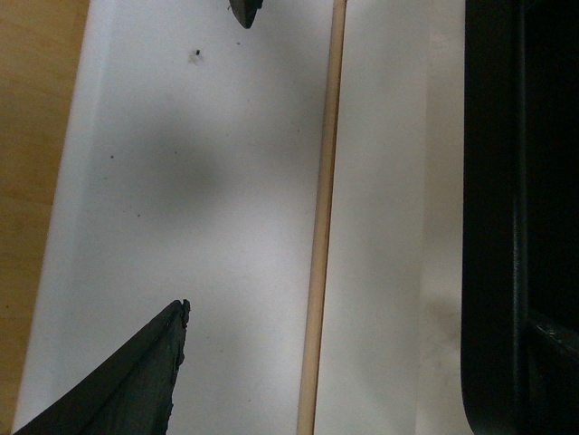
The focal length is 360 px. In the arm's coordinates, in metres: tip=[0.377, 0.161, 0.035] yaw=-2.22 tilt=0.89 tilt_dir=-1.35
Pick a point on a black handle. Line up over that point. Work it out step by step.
Black handle: at (516, 218)
Going straight down, the gripper lands at: (153, 278)
Error right in the image ≈ 0.019 m
Error up in the image ≈ 0.022 m
Image right, in the arm's axes = (cos(yaw), sin(yaw)) = (cos(-2.22), sin(-2.22)) = (-0.605, -0.797)
Image up, in the arm's axes = (-sin(yaw), cos(yaw)) = (0.797, -0.605)
Move = error right · image right + error up · image up = 0.019 · (-0.605, -0.797) + 0.022 · (0.797, -0.605) = (0.006, -0.028) m
Target = tip + move = (0.377, 0.161) + (0.006, -0.028) = (0.383, 0.133) m
Length of the move = √(0.006² + (-0.028)²) = 0.029 m
Lined up before the move (within 0.02 m)? 0.029 ≥ 0.02, so no
